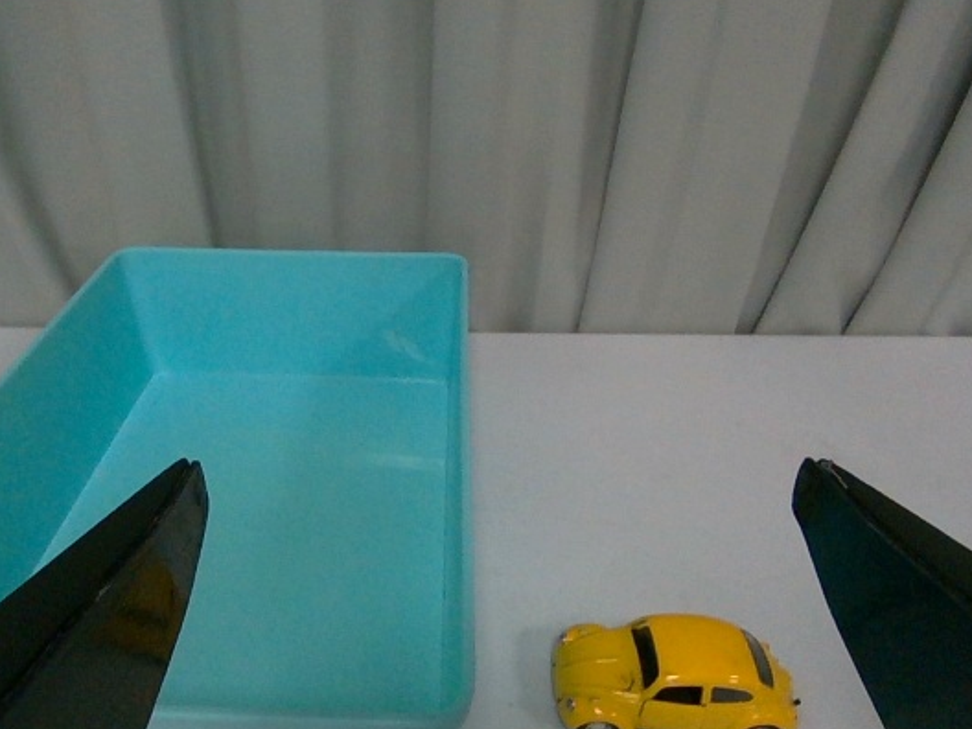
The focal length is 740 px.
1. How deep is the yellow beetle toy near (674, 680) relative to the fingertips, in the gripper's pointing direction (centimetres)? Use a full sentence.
Only counting the approach direction, the yellow beetle toy near (674, 680) is forward of the fingertip plane by 10.9 centimetres.
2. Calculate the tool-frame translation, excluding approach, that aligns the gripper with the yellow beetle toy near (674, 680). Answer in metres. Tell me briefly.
Shift 0.096 metres right and 0.217 metres down.
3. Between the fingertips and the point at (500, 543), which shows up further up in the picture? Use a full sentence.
In the picture, the fingertips appear further up.
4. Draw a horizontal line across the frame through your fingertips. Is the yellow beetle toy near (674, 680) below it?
Yes.
